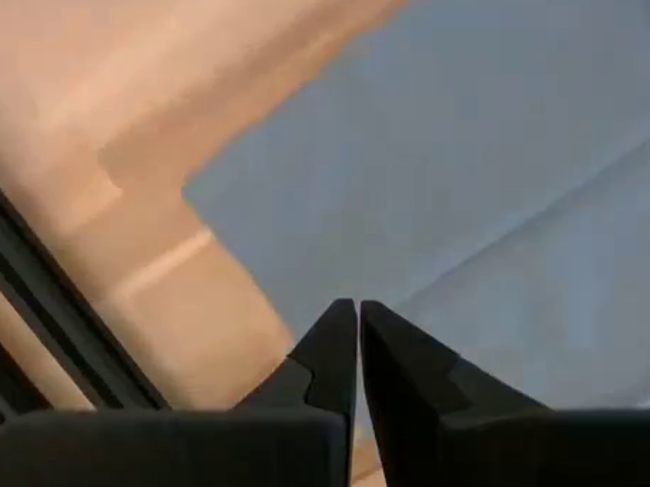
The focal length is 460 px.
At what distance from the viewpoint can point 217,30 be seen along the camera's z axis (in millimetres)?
203

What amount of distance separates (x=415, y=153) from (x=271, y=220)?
0.242 feet

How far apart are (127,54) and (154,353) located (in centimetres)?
14.4

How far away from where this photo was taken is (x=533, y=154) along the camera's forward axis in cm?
21.1

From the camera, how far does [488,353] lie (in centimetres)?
23.0

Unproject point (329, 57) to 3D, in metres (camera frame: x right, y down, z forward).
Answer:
(0.002, -0.083, 0.204)

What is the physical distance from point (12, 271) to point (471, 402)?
0.227m

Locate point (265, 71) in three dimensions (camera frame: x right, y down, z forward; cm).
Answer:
(-2.7, -7.7, 20.6)

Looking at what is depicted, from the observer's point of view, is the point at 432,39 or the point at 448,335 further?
the point at 448,335

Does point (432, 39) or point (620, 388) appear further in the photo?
point (620, 388)

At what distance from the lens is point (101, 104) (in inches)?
8.28

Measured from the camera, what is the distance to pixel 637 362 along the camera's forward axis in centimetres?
23.0

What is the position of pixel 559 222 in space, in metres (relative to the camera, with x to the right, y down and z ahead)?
(0.110, -0.010, 0.217)

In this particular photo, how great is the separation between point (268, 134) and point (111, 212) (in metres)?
0.085

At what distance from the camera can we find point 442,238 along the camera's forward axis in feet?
0.719

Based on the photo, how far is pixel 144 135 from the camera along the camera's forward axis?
21.3 cm

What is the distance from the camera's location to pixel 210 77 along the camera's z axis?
0.679ft

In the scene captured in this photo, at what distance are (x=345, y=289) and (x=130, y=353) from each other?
0.376 feet

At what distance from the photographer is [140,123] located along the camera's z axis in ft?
0.694

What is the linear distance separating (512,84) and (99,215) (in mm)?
201
